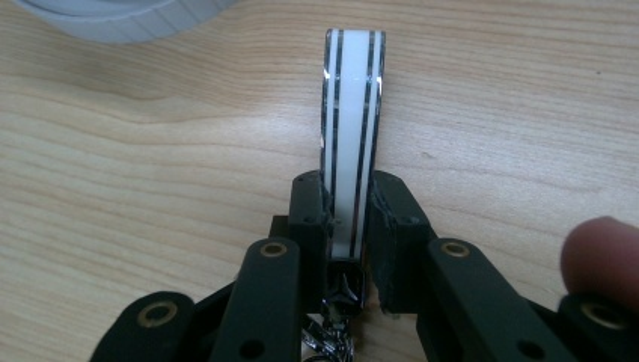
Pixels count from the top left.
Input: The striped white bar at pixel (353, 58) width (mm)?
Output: 13
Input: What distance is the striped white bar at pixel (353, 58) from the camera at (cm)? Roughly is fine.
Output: 8
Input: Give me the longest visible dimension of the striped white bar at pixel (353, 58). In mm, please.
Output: 59
